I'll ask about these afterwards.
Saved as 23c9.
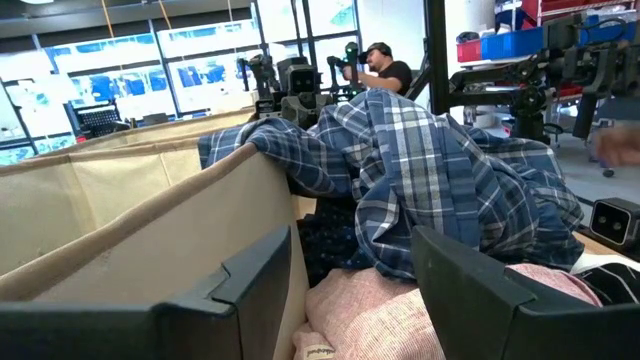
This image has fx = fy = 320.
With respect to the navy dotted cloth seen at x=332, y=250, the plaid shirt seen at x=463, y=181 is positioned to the right in the frame.
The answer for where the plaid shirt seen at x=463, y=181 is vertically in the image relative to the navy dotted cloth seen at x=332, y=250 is up.
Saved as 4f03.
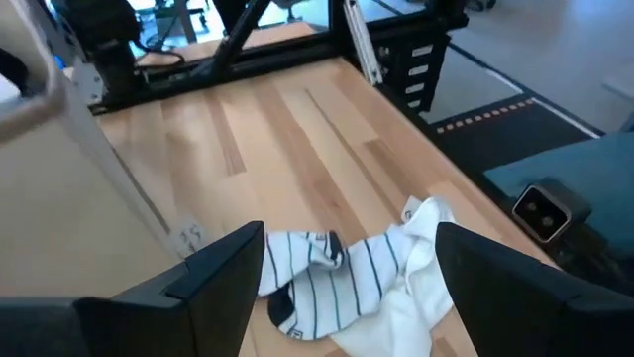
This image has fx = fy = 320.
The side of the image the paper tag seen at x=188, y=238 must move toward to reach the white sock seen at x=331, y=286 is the right.
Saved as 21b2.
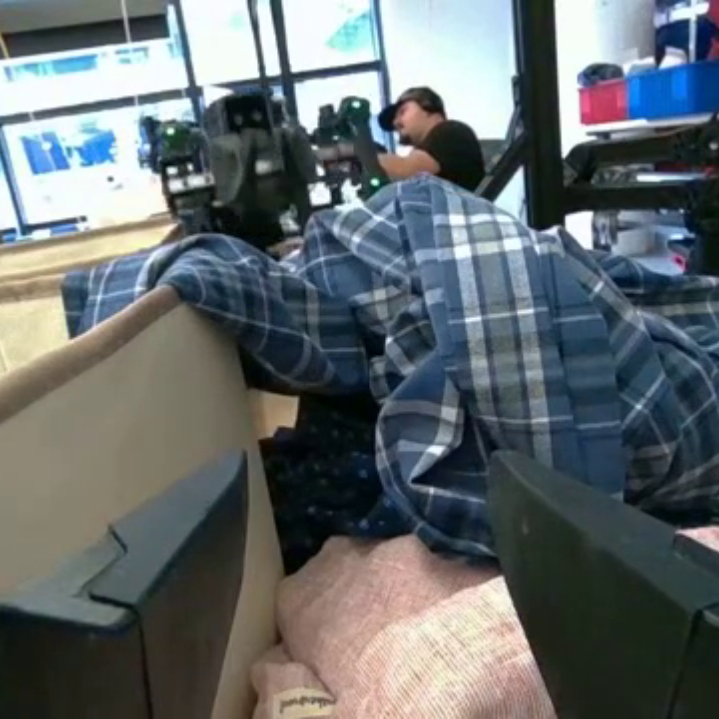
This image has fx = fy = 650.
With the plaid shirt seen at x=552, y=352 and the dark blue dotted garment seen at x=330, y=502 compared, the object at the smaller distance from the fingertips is the plaid shirt.
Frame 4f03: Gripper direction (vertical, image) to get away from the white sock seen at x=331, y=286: up.
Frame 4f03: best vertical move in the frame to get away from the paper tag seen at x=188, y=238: up
